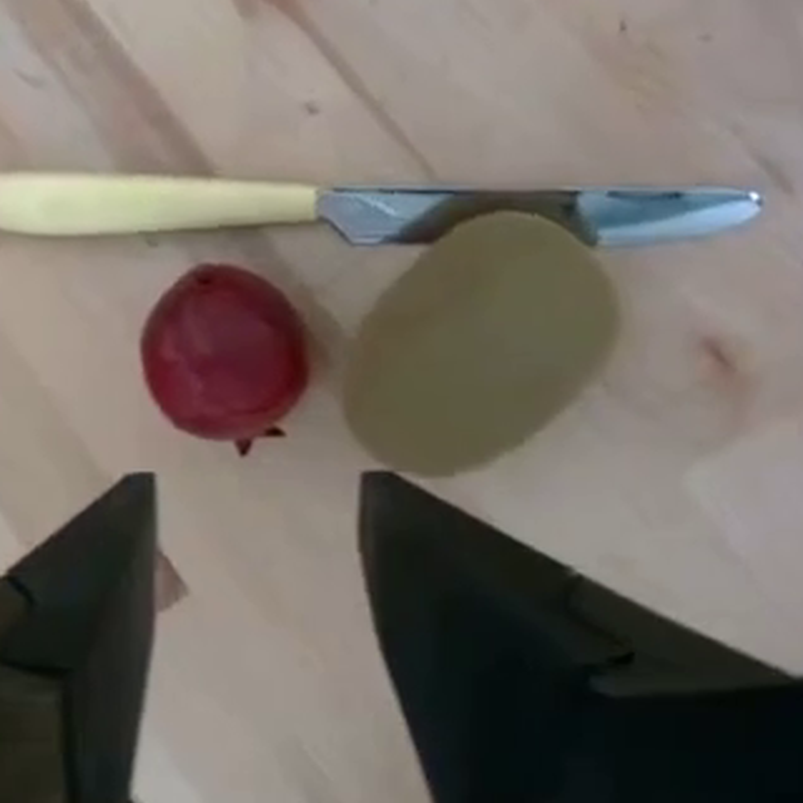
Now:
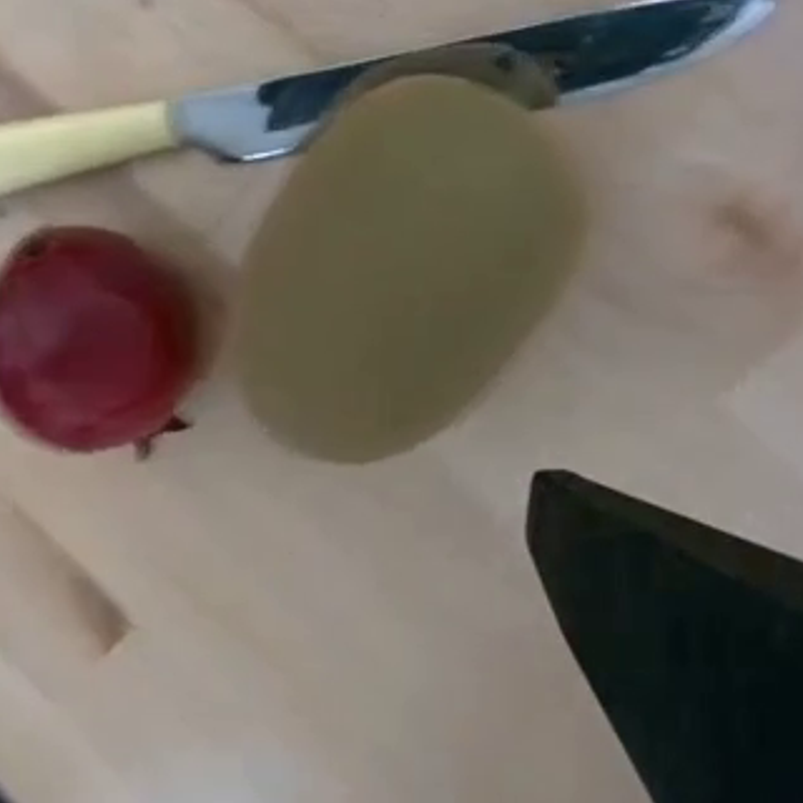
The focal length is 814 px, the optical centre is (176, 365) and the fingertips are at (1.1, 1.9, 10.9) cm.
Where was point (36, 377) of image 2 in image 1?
[190, 374]
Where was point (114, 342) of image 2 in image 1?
[255, 360]
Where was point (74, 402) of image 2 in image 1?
[212, 399]
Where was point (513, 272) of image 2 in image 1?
[566, 358]
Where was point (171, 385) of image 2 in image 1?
[285, 400]
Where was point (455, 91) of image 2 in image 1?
[544, 228]
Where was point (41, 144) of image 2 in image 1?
[212, 199]
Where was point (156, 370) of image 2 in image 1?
[280, 387]
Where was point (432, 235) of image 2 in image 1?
[515, 323]
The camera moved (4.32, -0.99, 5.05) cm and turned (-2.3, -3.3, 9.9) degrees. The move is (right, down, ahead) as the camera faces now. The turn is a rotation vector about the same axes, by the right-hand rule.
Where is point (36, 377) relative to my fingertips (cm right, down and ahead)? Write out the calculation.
In image 1: (190, 374)
Lens distortion: small
Corrected for the turn = (190, 374) rotated by (2.3, 3.3, -9.9) degrees = (235, 335)
Disparity in x = 235 - 36 = 199 px
Pixels from centre = 235 - 176 = 59 px
Depth = (focal length * move right - pixels from centre * move ahead) / disparity = (814 * 4.32 - 59 * 5.05) / 199 = (3516.48 - 297.95) / 199 = 3218.53 / 199 = 16.2 cm
Right of the camera = (x - centre x) * depth / focal length = (36 - 176) * 16.2 / 814 = -2.8 cm
Down from the camera = (y - centre y) * depth / focal length = (377 - 365) * 16.2 / 814 = 0.2 cm
From the fingertips = (right, down, depth) - fingertips = (-2.8, 0.2, 16.2) - (1.1, 1.9, 10.9) = (-3.9, -1.7, 5.3) cm
Is that point where the fingertips would close? no
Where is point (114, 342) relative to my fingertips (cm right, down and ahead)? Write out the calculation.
In image 1: (255, 360)
Lens distortion: small
Corrected for the turn = (255, 360) rotated by (2.3, 3.3, -9.9) degrees = (298, 310)
Disparity in x = 298 - 114 = 184 px
Pixels from centre = 298 - 176 = 122 px
Depth = (focal length * move right - pixels from centre * move ahead) / disparity = (814 * 4.32 - 122 * 5.05) / 184 = (3516.48 - 616.1) / 184 = 2900.38 / 184 = 15.8 cm
Right of the camera = (x - centre x) * depth / focal length = (114 - 176) * 15.8 / 814 = -1.2 cm
Down from the camera = (y - centre y) * depth / focal length = (342 - 365) * 15.8 / 814 = -0.4 cm
From the fingertips = (right, down, depth) - fingertips = (-1.2, -0.4, 15.8) - (1.1, 1.9, 10.9) = (-2.3, -2.3, 4.9) cm
Is that point where the fingertips would close? no
